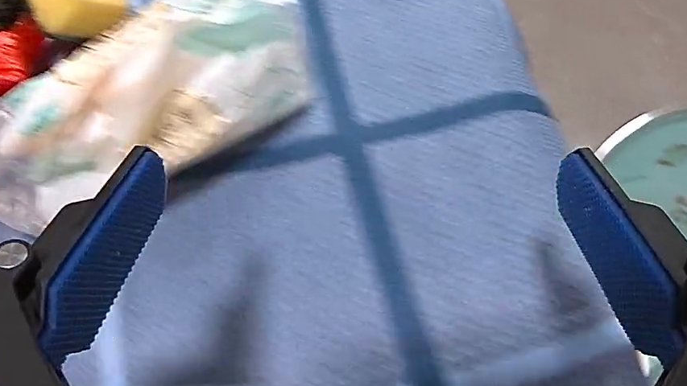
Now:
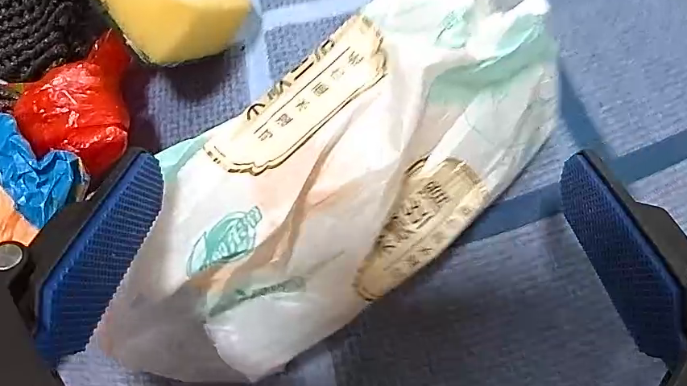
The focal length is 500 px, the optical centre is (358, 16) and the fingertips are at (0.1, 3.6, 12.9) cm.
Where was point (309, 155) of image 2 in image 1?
[103, 75]
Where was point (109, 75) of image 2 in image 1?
[22, 41]
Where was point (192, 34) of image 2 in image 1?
[79, 17]
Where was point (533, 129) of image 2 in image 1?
[281, 90]
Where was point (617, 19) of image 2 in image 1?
[400, 25]
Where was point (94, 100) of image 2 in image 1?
[9, 53]
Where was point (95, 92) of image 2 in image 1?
[11, 48]
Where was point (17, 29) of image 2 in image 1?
out of view
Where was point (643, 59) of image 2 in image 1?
[412, 55]
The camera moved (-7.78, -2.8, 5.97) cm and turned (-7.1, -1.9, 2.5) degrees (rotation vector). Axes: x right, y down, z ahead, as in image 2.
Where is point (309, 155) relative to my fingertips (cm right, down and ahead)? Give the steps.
Match in image 1: (103, 75)
Lens distortion: too large to triangulate
Estimated depth ~ 11.4 cm
Right of the camera ~ -1.2 cm
Down from the camera ~ 3.3 cm
From the fingertips = (right, down, depth) - fingertips = (-1.2, 3.3, 11.4) - (0.1, 3.6, 12.9) = (-1.3, -0.3, -1.5) cm
Between the fingers? yes
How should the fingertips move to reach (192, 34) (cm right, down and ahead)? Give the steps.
Match in image 1: (79, 17)
Lens distortion: too large to triangulate
Estimated depth ~ 17.0 cm
Right of the camera ~ -5.9 cm
Down from the camera ~ 0.6 cm
From the fingertips = (right, down, depth) - fingertips = (-5.9, 0.6, 17.0) - (0.1, 3.6, 12.9) = (-6.0, -3.0, 4.1) cm
Between the fingers? no
